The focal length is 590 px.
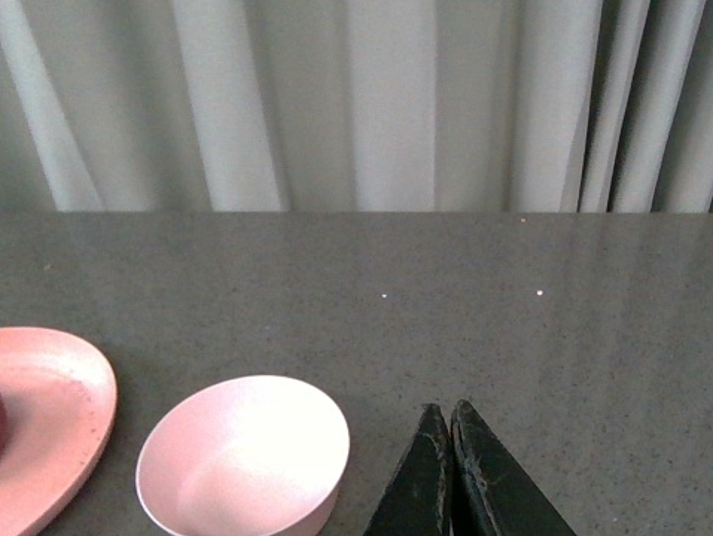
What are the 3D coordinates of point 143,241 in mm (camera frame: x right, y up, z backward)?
(-234, 28, -675)

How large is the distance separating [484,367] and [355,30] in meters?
0.363

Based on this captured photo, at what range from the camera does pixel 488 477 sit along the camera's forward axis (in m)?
0.077

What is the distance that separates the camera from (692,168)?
639mm

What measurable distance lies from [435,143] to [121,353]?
37.9 cm

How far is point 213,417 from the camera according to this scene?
1.288ft

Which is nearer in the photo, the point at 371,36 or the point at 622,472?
the point at 622,472

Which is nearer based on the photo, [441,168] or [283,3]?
[283,3]

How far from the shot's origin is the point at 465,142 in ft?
2.157

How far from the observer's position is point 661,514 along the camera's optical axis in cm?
33.5

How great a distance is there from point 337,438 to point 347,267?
0.260 meters

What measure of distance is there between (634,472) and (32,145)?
71.3 centimetres

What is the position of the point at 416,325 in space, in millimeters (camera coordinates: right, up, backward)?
(52, -50, -511)

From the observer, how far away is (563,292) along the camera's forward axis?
0.544 m

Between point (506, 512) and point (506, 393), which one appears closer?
point (506, 512)

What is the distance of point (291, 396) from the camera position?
1.300 feet

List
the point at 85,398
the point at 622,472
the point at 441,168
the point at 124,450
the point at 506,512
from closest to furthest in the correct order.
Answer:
the point at 506,512 → the point at 622,472 → the point at 124,450 → the point at 85,398 → the point at 441,168

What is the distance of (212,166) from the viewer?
27.40 inches

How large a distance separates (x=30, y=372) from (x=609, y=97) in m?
0.587

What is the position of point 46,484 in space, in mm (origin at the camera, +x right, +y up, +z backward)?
(-194, -137, -382)

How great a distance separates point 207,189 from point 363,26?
27.5 centimetres

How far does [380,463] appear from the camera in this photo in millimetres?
384

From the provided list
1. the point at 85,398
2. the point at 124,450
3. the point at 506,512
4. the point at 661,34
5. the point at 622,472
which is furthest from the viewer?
the point at 661,34
